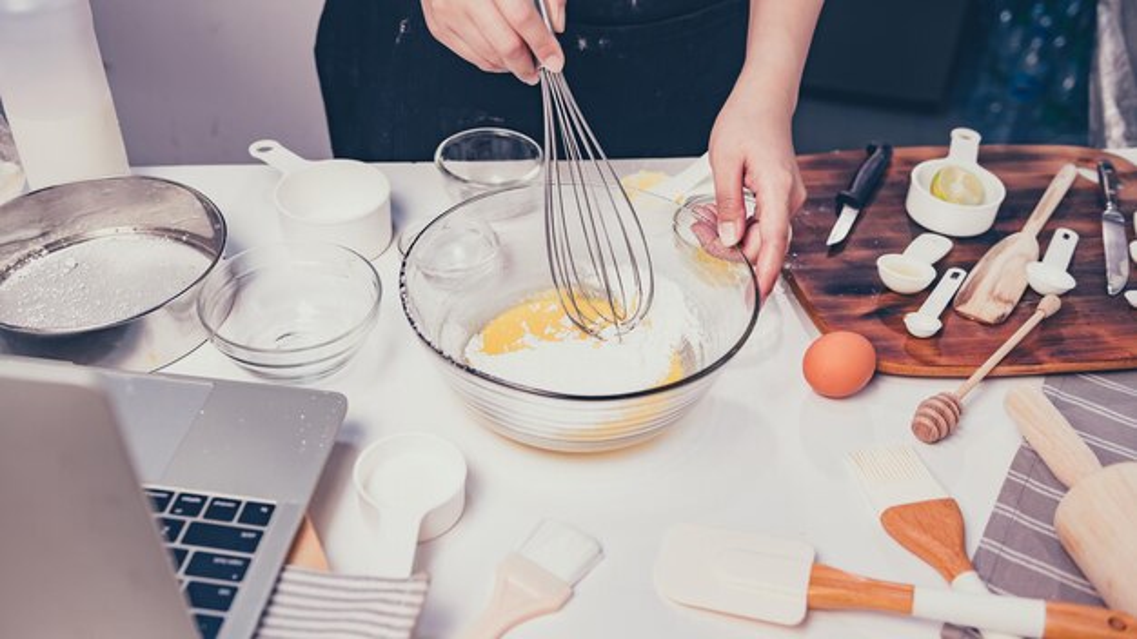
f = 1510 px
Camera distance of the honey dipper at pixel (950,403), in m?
about 1.014 m
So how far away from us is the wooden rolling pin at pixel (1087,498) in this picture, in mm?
about 924 mm
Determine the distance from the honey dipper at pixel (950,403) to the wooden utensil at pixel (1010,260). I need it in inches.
about 6.9 in
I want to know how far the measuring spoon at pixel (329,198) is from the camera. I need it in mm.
about 1184 mm
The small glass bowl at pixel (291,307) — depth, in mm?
about 1102 mm
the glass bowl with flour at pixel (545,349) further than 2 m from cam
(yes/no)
no
